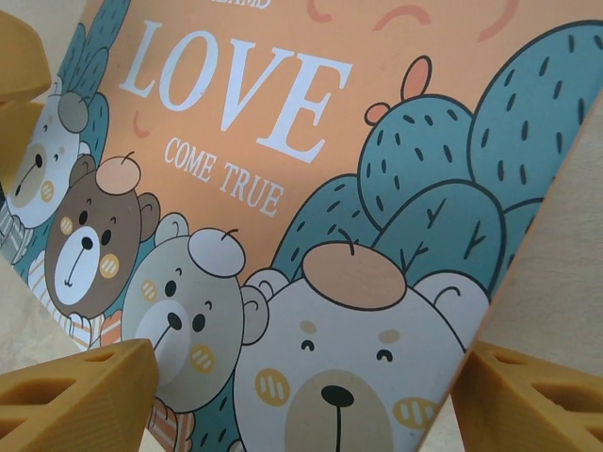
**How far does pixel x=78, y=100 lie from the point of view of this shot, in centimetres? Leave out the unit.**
13.0

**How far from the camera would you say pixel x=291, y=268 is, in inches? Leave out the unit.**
3.2

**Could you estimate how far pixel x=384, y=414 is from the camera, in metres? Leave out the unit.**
0.068

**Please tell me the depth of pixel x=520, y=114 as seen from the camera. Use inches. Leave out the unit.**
2.6

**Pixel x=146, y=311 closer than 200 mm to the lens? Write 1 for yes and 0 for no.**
1

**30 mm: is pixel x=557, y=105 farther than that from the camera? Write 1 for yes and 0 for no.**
1

